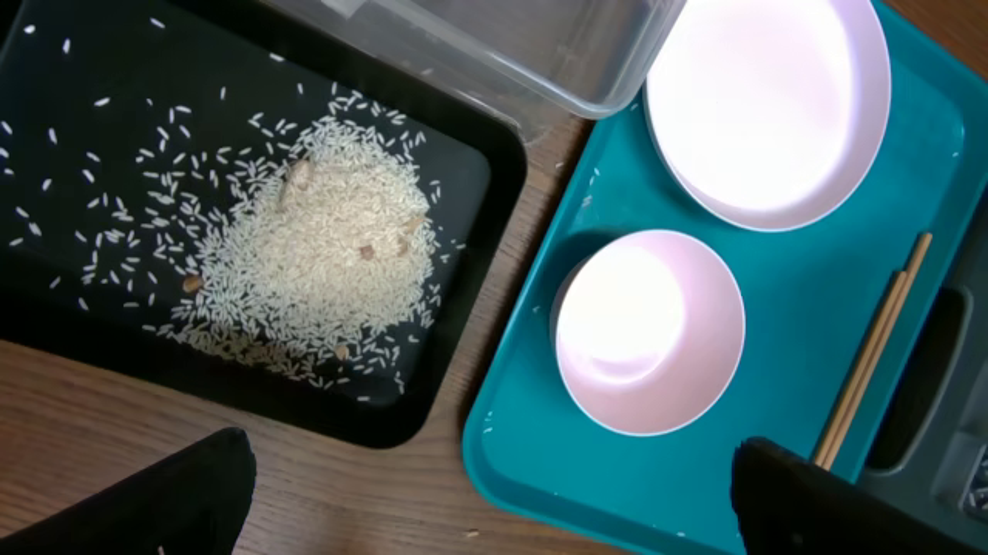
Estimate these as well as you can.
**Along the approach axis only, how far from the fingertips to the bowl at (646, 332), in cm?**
20.7 cm in the pointing direction.

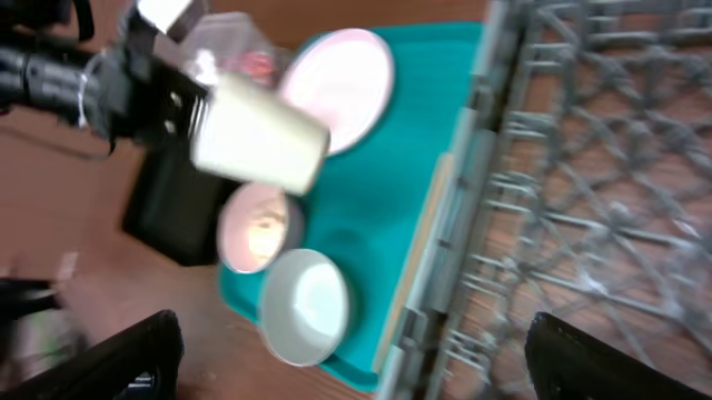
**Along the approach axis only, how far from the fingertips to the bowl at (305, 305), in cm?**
27.0 cm in the pointing direction.

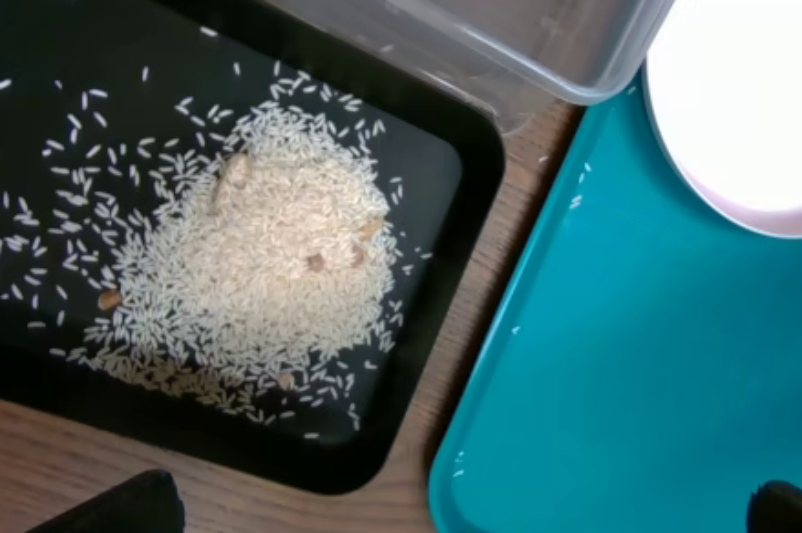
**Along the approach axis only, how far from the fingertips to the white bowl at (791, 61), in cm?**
29.8 cm in the pointing direction.

